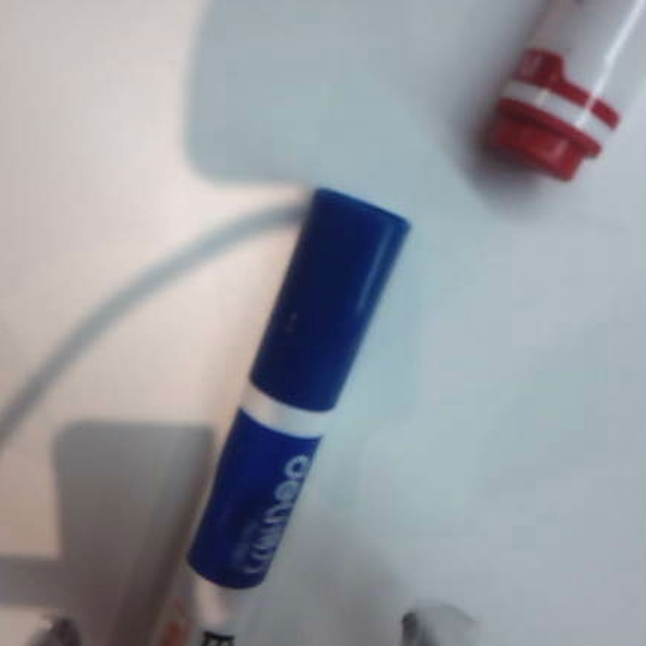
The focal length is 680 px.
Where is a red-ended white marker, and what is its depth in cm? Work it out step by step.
Pixel: (590, 52)
Endpoints: (531, 38), (631, 96)
Size in the image = √((631 − 531)² + (96 − 38)²) = 116 px
Physical size ≈ 1.5 cm
Distance from the camera = focal length × physical size / size in the image = 680 × 1.5 / 116 = 8.8 cm
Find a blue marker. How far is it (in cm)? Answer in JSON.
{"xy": [351, 239], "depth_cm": 9.5}
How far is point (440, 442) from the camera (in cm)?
11.5
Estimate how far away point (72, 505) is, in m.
0.126
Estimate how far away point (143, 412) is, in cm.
12.0
